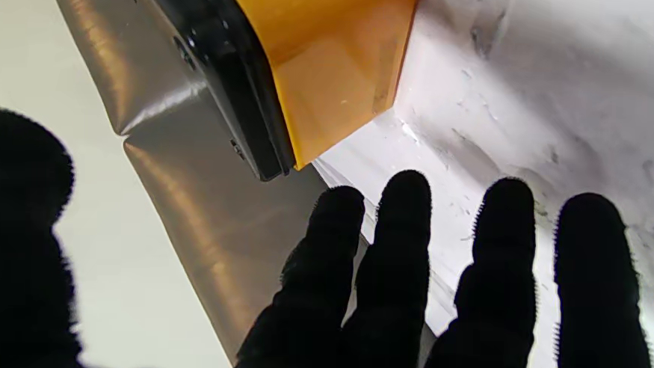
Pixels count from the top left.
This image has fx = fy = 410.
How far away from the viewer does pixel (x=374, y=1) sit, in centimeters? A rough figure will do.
roughly 13 cm
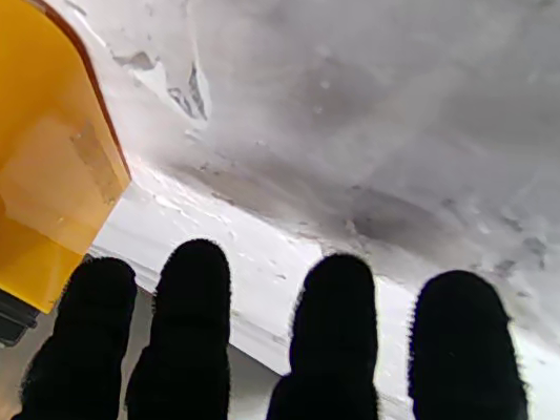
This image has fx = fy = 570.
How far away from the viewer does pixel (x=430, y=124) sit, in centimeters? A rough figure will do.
roughly 10 cm
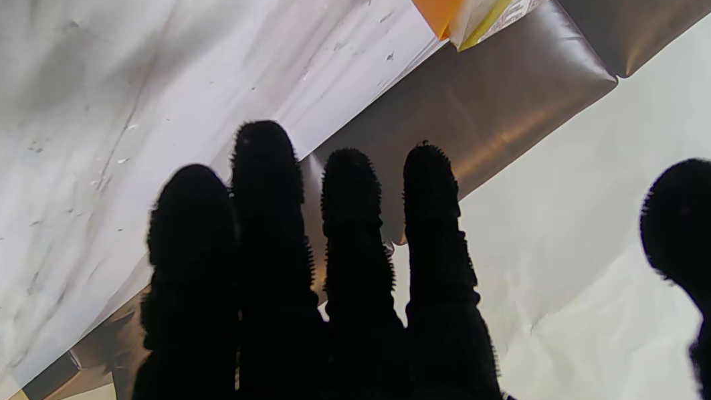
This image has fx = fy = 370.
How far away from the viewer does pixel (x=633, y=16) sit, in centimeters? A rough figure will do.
roughly 49 cm
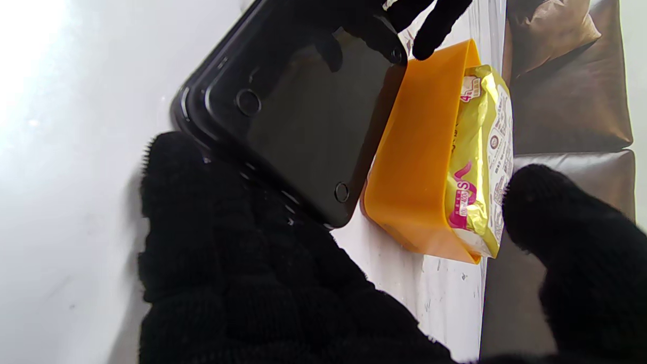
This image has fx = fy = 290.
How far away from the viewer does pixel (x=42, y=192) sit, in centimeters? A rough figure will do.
roughly 9 cm
